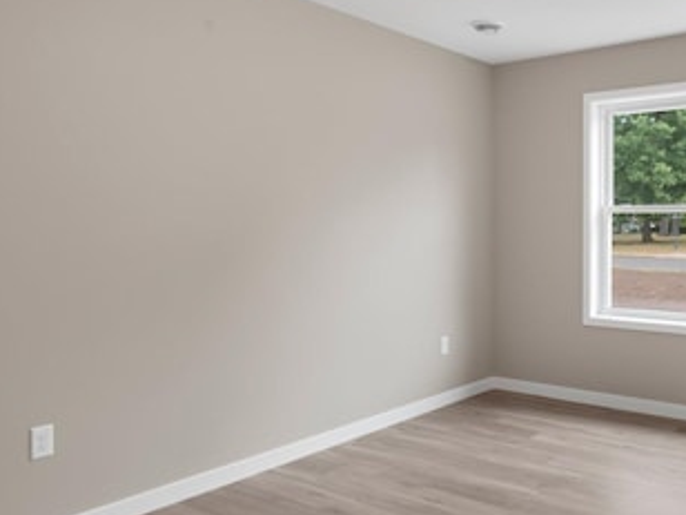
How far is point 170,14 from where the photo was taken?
11.1 ft

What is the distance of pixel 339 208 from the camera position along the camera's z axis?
13.7 ft

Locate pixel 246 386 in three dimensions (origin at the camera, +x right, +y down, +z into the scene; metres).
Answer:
(-0.46, 0.65, 3.77)

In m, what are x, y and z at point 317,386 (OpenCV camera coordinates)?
(-0.12, 0.73, 4.11)

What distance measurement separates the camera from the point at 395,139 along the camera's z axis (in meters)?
4.50

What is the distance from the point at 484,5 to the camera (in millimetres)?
3824

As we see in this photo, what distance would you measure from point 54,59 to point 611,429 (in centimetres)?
352

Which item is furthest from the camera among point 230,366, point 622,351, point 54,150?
point 622,351

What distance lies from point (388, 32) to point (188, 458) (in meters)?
2.72

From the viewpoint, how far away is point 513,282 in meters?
5.22

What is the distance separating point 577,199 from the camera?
481cm

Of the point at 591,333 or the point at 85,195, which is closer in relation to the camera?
the point at 85,195

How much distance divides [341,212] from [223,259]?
2.75 ft

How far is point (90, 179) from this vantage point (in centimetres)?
317

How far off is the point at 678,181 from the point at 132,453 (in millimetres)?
3598

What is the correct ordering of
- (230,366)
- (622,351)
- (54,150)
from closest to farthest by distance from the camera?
(54,150) → (230,366) → (622,351)

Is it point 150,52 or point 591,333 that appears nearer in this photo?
point 150,52

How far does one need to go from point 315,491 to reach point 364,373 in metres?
1.00

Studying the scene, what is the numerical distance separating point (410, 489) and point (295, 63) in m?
2.30

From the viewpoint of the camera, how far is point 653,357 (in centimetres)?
443

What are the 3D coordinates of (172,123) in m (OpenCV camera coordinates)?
(-0.75, -0.62, 3.43)

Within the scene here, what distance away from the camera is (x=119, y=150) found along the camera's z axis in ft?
10.7

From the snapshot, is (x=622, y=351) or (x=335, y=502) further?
(x=622, y=351)
